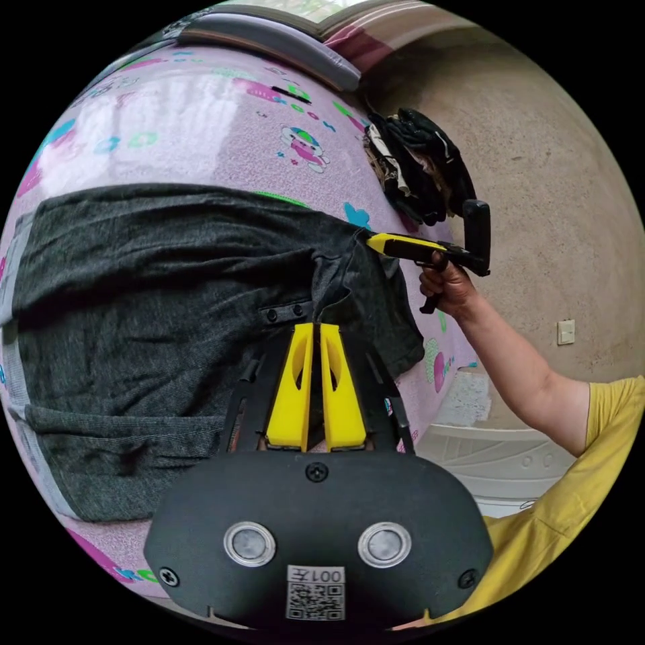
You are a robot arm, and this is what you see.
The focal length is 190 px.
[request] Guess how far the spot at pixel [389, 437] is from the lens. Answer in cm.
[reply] 6.2 cm
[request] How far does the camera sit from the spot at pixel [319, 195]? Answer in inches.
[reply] 10.4 in
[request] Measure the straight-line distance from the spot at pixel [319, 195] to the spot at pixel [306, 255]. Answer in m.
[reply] 0.156 m
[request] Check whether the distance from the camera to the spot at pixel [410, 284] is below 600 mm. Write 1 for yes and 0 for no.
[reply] 1
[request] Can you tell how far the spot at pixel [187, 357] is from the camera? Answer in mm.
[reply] 125 mm
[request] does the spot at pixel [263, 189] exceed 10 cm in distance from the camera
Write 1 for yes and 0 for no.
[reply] 1
